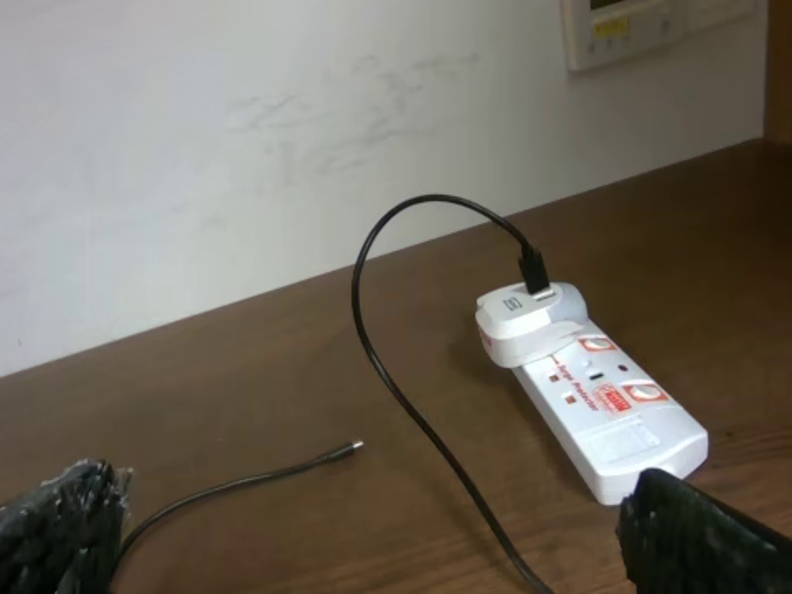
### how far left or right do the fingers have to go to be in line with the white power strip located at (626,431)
right by 13.2 cm

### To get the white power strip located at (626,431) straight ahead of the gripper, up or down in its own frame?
down

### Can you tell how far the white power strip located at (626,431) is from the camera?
approximately 28.5 cm

